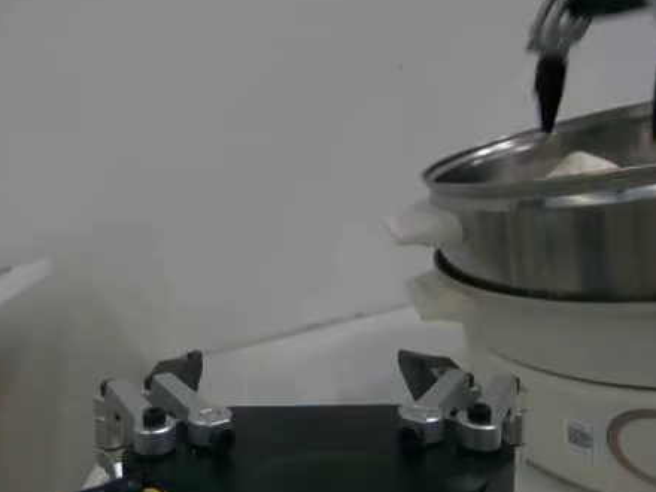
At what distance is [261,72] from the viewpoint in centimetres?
64.5

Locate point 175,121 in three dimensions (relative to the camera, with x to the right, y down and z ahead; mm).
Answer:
(-210, -170, 651)

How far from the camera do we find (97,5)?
2.009 ft

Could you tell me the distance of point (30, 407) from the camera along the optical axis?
28.36 inches

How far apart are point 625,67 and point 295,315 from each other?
0.548m

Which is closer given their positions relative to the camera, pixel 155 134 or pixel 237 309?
pixel 155 134

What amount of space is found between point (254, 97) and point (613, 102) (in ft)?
1.560

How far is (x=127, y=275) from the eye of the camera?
690 mm

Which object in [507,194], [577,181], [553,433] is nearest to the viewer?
[577,181]

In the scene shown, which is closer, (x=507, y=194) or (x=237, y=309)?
(x=507, y=194)

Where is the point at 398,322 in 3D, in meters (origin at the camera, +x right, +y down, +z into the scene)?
(0.092, 0.103, 0.671)

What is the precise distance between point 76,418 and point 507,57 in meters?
0.816

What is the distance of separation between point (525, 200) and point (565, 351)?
98mm

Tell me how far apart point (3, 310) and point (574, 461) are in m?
0.737

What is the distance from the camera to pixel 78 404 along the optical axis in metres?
0.726

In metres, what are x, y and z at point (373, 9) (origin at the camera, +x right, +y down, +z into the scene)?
(0.057, -0.305, 0.638)

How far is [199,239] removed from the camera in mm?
687

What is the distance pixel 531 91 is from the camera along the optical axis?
2.213 feet

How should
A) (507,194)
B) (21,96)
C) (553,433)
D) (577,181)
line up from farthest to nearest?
(21,96) → (553,433) → (507,194) → (577,181)

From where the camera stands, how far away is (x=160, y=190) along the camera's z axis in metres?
0.668

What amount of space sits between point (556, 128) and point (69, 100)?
0.595 metres

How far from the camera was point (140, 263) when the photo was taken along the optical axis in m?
0.688
